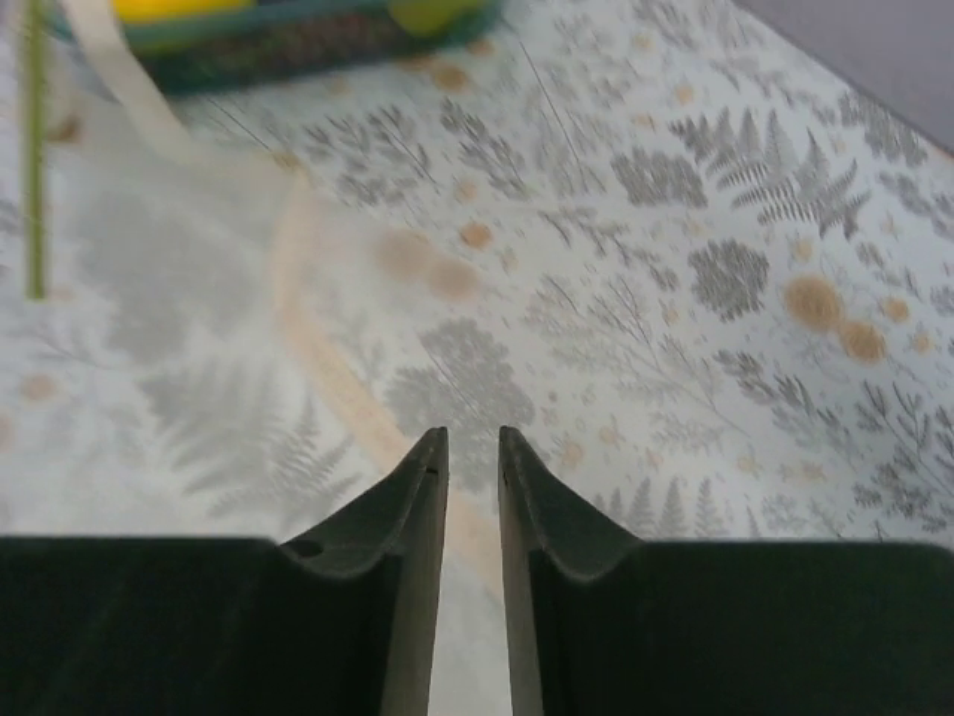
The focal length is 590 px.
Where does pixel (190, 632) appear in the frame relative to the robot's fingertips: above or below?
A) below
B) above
A)
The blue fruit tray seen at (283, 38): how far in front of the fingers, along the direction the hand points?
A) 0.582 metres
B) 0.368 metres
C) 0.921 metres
B)
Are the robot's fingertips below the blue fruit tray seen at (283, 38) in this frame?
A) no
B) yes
B)
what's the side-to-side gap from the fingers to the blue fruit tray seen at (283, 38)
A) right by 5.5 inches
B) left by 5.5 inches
B)
